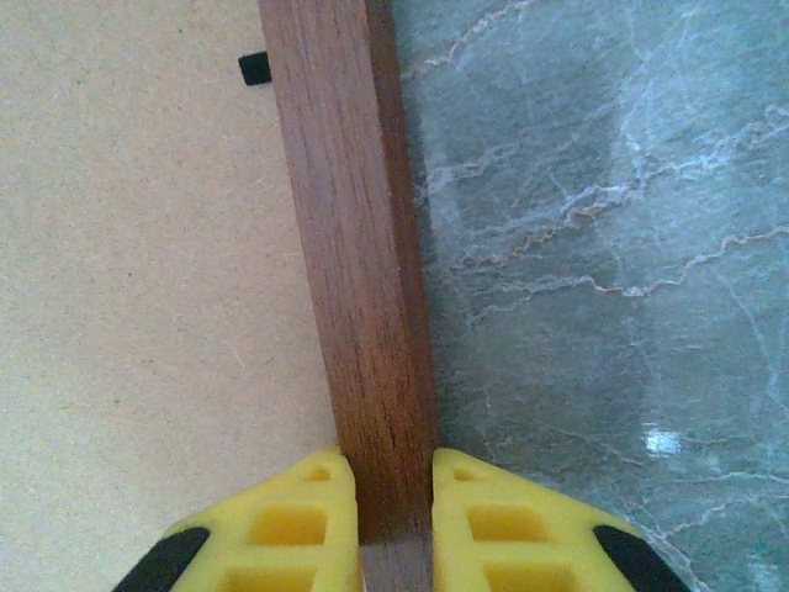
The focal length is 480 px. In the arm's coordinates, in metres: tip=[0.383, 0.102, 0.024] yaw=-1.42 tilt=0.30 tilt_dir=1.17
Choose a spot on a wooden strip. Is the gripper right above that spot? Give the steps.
Wooden strip: at (333, 52)
Where the gripper would land: (401, 473)
Error right in the image: about -0.008 m
Error up in the image: about 0.073 m
Image right, in the arm's axes = (cos(yaw), sin(yaw)) = (cos(-1.42), sin(-1.42)) = (0.150, -0.989)
Image up, in the arm's axes = (-sin(yaw), cos(yaw)) = (0.989, 0.150)
Move = error right * image right + error up * image up = -0.008 * (0.150, -0.989) + 0.073 * (0.989, 0.150) = (0.071, 0.019) m
New position = tip + move = (0.383, 0.102) + (0.071, 0.019) = (0.454, 0.121) m
Length of the move = sqrt(0.071^2 + 0.019^2) = 0.073 m
Lined up (within 0.02 m)? 0.073 >= 0.02, so no
